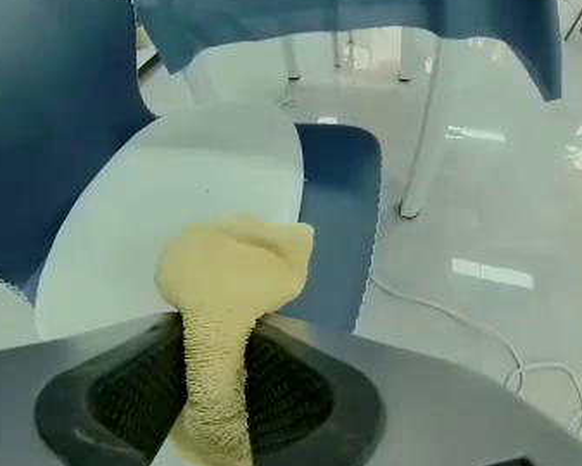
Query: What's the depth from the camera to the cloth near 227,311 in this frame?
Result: 9.7 cm
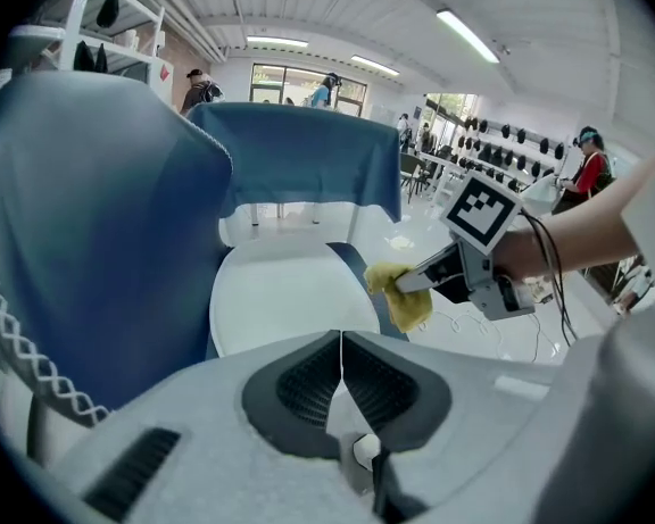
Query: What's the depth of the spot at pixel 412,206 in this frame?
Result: 221.2 cm
